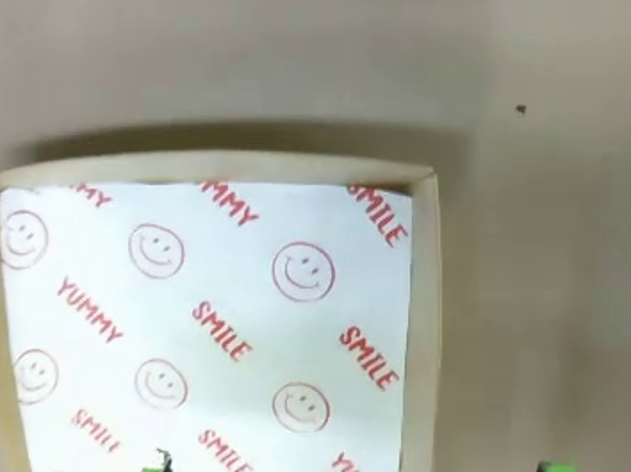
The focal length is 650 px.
How far from the camera would you say the spot at <264, 104> is?
[a] 52cm
[b] 36cm
[c] 25cm
[d] 17cm
[d] 17cm
How far from the camera would you say the spot at <350, 154> is?
[a] 17cm
[b] 12cm
[c] 8cm
[a] 17cm
How far from the camera would you say the spot at <458, 146> is?
[a] 29cm
[b] 17cm
[c] 10cm
[d] 6cm
[b] 17cm
How far from the camera would you say the spot at <177, 383> is?
[a] 20cm
[b] 91cm
[c] 43cm
[d] 9cm
[a] 20cm
